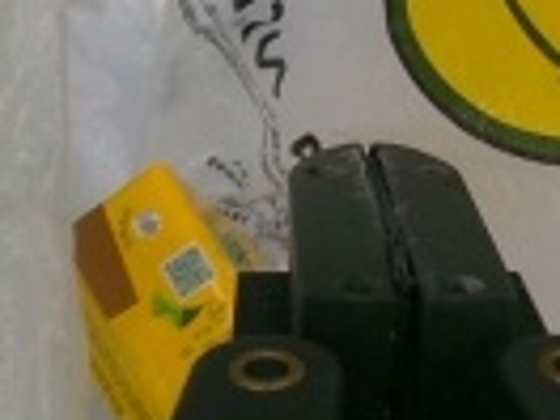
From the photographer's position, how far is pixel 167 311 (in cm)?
20.3

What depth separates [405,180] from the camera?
0.102 meters

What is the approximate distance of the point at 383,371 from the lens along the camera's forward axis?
8.0cm

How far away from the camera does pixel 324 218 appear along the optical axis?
0.308ft

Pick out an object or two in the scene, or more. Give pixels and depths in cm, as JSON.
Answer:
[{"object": "small yellow carton", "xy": [150, 294], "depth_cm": 20.5}]

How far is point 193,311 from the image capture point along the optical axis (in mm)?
202

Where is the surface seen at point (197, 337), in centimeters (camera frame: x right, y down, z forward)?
(-1.8, 2.8, 20.1)

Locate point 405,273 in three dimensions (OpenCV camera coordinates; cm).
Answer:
(1.2, 0.6, 8.5)

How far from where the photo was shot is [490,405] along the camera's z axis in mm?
74

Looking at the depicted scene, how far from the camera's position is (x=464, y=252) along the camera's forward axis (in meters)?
0.086

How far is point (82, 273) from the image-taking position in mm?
208
